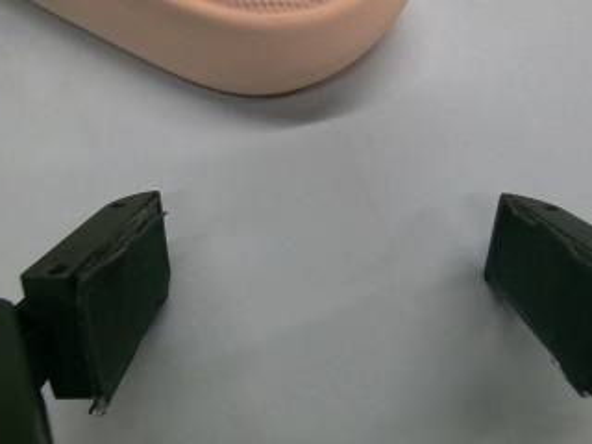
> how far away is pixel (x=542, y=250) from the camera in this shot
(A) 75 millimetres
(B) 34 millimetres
A
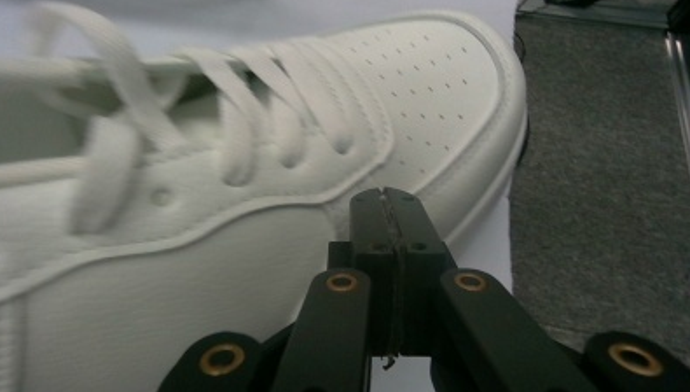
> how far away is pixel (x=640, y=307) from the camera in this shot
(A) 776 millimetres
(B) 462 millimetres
A
